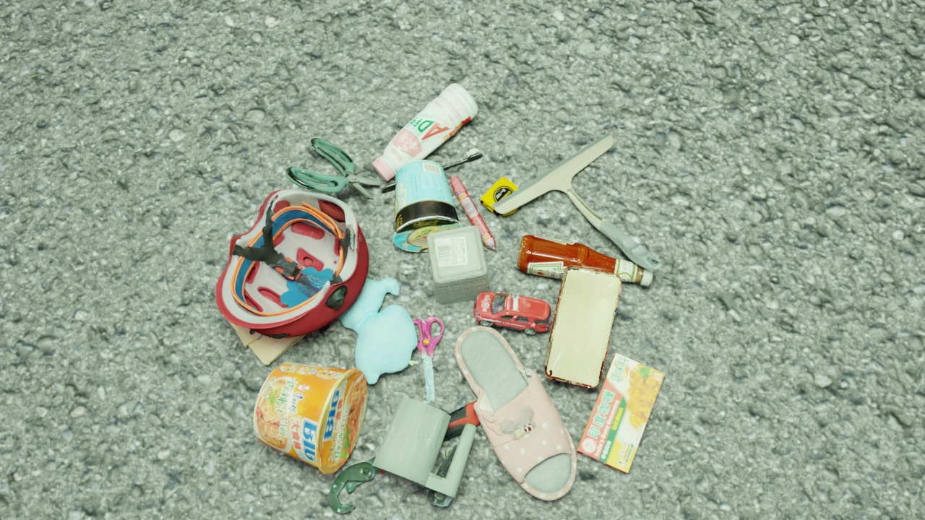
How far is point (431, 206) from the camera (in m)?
0.997
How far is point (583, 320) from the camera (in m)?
0.920
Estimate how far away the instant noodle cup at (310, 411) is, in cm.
94.7
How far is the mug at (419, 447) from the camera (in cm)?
93.0
